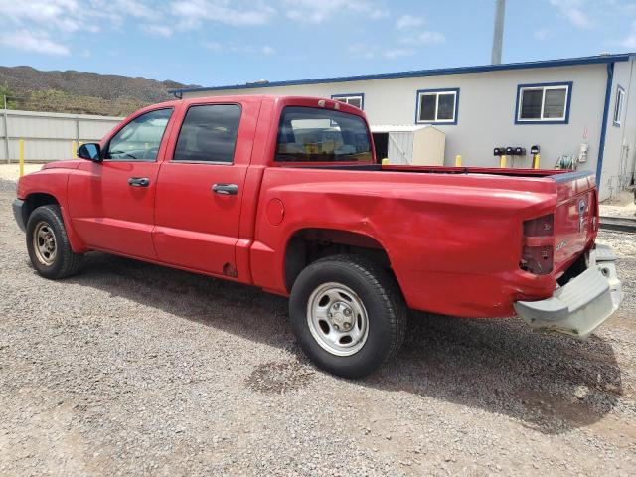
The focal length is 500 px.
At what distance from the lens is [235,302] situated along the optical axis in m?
4.75

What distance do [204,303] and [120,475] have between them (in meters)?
2.42

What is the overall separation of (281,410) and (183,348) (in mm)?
1158

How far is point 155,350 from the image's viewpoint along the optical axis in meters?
3.65

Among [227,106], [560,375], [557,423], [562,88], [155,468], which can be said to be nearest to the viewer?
[155,468]

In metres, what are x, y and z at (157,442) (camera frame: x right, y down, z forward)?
(-0.83, 1.06, 2.56)

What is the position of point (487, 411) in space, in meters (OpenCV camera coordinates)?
(1.00, 1.02, 2.92)

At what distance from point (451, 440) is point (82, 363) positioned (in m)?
2.46

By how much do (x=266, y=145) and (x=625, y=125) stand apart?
1762 cm

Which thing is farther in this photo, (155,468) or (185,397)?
(185,397)

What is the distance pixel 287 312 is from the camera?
4.51 metres

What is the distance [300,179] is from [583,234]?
201 cm

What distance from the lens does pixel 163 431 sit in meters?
2.65

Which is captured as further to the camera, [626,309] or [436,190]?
[626,309]

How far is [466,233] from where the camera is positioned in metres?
2.71

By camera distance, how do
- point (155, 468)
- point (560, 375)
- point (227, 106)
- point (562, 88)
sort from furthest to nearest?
point (562, 88) > point (227, 106) > point (560, 375) > point (155, 468)

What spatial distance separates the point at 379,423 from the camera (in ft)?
9.08

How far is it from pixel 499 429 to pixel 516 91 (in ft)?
48.5

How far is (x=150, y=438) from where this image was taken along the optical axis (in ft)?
8.51

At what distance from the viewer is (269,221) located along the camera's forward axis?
3.52m

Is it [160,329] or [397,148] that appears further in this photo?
[397,148]

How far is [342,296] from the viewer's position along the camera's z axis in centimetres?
330

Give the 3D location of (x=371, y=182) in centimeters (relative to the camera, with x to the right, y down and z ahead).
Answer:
(33, -35, 309)
